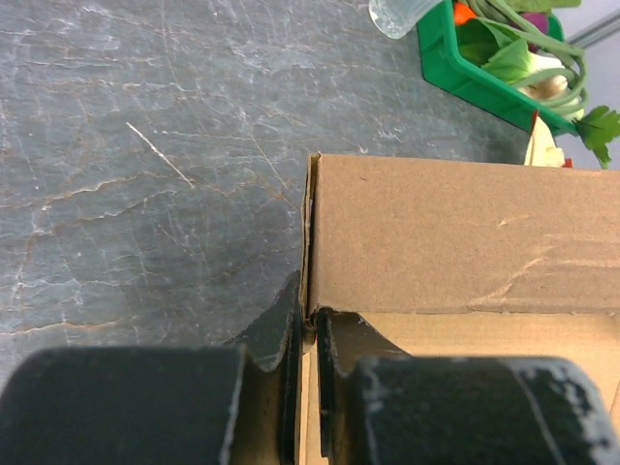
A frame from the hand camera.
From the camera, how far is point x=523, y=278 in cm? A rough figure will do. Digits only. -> 10
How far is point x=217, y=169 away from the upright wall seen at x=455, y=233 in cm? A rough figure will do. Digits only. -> 26
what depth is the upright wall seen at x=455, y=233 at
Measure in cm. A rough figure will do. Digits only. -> 10
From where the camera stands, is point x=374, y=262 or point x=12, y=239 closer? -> point x=374, y=262
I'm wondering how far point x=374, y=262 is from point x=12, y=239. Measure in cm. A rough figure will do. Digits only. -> 25
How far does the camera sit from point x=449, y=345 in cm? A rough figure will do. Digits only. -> 19
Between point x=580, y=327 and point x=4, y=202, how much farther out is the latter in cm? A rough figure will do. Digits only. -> 4
